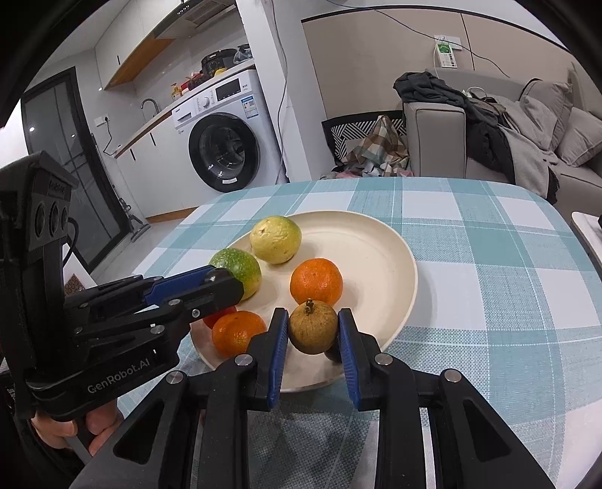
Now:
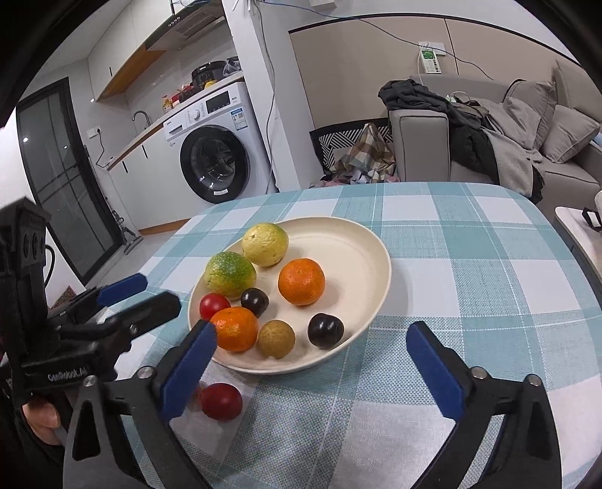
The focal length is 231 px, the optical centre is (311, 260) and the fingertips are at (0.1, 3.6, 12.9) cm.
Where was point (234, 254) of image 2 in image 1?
[242, 251]
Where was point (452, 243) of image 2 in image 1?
[476, 247]
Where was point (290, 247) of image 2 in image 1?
[303, 243]
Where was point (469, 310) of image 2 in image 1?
[495, 323]
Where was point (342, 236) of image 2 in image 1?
[360, 233]
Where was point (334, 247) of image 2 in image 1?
[352, 245]
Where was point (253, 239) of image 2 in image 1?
[262, 234]
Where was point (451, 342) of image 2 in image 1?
[476, 358]
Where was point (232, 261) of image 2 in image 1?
[239, 258]
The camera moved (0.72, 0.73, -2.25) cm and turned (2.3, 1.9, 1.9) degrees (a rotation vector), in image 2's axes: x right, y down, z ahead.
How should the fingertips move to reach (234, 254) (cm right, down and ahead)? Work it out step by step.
Match in image 1: (242, 251)
Lens distortion: small
Corrected for the turn = (242, 251) rotated by (-2.3, -1.9, -1.9) degrees = (234, 263)
Parallax in y = 263 − 254 = 9 px, too small to triangulate
Estimated depth ≈ 21.7 cm
Right of the camera ≈ -7.5 cm
Down from the camera ≈ -0.5 cm
From the fingertips = (right, down, depth) − fingertips = (-7.5, -0.5, 21.7) − (0.1, 3.6, 12.9) = (-7.6, -4.1, 8.8) cm
Would closing now pinch that exact spot? no
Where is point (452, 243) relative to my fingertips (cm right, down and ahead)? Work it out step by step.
Match in image 1: (476, 247)
Lens distortion: too large to triangulate
Estimated depth ≈ 22.0 cm
Right of the camera ≈ 15.5 cm
Down from the camera ≈ -1.8 cm
From the fingertips = (right, down, depth) − fingertips = (15.5, -1.8, 22.0) − (0.1, 3.6, 12.9) = (15.4, -5.4, 9.1) cm
Would closing now pinch that exact spot? no
